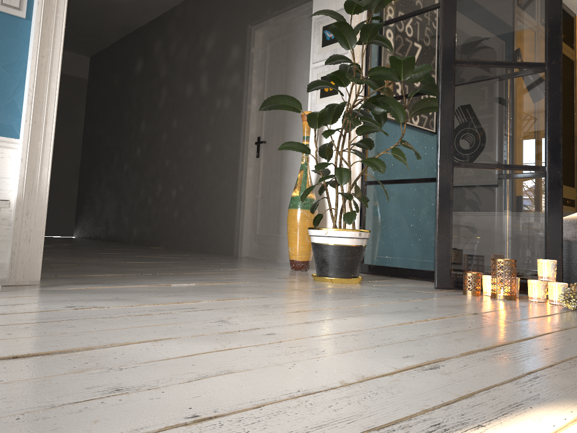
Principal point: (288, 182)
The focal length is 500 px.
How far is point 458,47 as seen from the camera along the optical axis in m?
2.69

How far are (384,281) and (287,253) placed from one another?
61.0 inches

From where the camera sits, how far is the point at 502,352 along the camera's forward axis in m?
1.21

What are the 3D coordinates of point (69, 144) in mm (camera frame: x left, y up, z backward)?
(3561, 613, -8089)

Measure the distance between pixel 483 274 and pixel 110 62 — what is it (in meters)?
6.70

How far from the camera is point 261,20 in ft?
16.0

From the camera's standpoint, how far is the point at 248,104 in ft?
16.2

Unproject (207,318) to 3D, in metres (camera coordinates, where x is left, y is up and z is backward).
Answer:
(0.24, -0.40, -1.46)

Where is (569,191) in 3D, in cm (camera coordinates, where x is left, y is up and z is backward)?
(-270, -9, -479)

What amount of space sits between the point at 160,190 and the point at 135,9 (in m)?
2.38

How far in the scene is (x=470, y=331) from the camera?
145 centimetres

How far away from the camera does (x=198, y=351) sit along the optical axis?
1.07 metres

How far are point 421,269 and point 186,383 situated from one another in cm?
254

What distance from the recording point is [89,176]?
7.81 m

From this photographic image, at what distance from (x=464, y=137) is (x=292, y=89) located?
2250 mm

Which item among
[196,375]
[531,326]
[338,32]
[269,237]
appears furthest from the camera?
[269,237]

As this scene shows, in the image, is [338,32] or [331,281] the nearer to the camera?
[331,281]

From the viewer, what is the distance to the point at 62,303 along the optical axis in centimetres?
157

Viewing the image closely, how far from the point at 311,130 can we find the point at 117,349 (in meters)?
2.90

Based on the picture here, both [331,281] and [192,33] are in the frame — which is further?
[192,33]

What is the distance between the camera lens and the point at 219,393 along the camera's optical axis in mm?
799

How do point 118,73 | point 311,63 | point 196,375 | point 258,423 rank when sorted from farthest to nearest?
point 118,73 → point 311,63 → point 196,375 → point 258,423

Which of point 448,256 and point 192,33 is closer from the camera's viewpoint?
point 448,256
